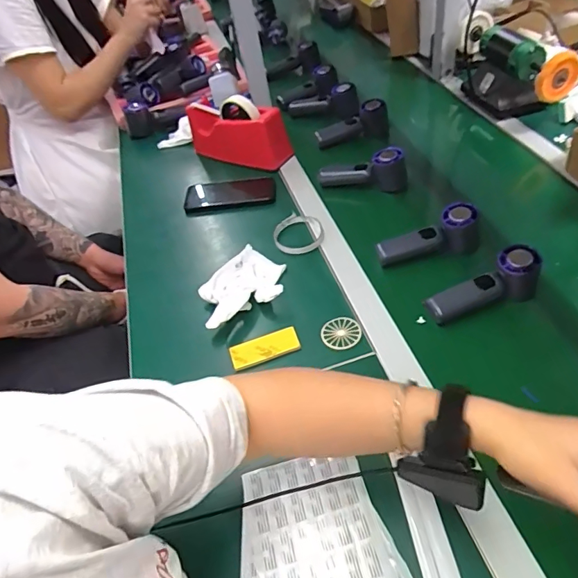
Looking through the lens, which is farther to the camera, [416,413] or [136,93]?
[136,93]

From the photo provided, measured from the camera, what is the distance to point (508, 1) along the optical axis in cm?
102.9

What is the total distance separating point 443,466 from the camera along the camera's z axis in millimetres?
360

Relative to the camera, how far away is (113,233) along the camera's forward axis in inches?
45.57

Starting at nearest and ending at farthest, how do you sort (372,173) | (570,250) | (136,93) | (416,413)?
(416,413) < (570,250) < (372,173) < (136,93)

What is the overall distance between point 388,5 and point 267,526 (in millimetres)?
1221

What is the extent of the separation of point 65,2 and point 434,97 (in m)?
0.861

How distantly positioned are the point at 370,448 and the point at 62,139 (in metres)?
1.051

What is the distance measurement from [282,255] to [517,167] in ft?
1.699

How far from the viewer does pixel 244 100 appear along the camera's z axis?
0.853 m

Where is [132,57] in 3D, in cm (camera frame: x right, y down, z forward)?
(-35.9, -53.6, 112.6)

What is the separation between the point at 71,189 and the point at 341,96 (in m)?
0.654

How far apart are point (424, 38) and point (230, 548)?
3.655 ft

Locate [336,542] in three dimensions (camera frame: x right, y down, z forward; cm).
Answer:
(4.5, 23.8, 41.7)

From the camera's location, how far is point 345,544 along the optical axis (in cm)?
41.5

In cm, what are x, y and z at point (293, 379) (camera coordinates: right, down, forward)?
(0.4, 7.8, 39.0)

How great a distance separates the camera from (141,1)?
995 millimetres

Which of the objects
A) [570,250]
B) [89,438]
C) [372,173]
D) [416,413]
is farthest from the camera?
[372,173]

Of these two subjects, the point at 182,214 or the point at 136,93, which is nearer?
the point at 182,214

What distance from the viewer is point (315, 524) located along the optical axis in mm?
432

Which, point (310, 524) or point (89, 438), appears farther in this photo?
point (310, 524)

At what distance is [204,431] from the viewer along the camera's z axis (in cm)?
33.6

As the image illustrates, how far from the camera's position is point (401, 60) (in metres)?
1.154
